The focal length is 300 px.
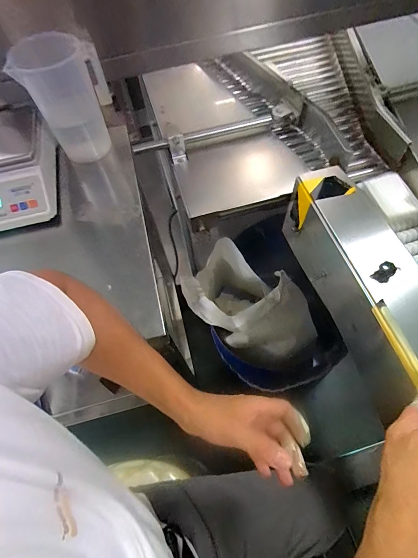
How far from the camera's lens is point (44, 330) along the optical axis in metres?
0.305

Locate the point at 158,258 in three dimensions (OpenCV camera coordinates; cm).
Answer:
(-18.3, -7.1, 110.4)

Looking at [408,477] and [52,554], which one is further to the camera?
[408,477]

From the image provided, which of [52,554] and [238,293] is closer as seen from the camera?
[52,554]

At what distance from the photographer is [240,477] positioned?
562 mm

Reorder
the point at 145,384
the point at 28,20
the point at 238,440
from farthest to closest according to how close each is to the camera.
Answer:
1. the point at 28,20
2. the point at 145,384
3. the point at 238,440

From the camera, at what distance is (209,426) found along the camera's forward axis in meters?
0.337

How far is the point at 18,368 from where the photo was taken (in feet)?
0.840

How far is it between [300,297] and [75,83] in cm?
65.7

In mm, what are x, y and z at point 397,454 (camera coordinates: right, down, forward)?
(186, 174, 283)

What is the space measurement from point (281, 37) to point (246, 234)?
61.8 centimetres

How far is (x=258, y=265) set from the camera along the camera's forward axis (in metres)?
1.281

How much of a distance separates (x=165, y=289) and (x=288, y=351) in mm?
522

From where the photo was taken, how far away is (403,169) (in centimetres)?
59.9

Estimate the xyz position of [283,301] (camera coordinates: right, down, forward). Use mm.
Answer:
(197, 62, 796)

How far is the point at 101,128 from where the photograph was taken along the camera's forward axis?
0.634m

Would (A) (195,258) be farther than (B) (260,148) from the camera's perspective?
Yes

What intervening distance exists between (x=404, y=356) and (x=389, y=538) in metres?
0.217

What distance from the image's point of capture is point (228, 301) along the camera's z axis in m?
1.102

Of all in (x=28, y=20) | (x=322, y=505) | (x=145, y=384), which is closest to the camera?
(x=145, y=384)

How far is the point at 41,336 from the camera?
296 mm

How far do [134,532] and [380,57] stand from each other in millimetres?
1045

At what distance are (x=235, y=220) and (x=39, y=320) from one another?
843 mm
